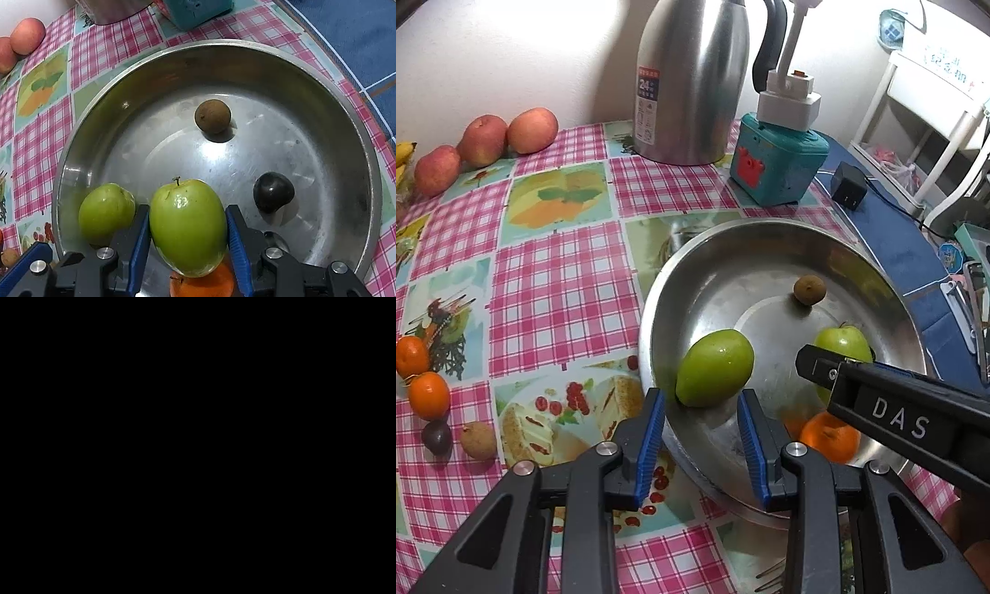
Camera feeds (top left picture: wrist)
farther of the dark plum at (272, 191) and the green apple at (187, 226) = dark plum
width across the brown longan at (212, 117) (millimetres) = 26
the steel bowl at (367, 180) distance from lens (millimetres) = 100
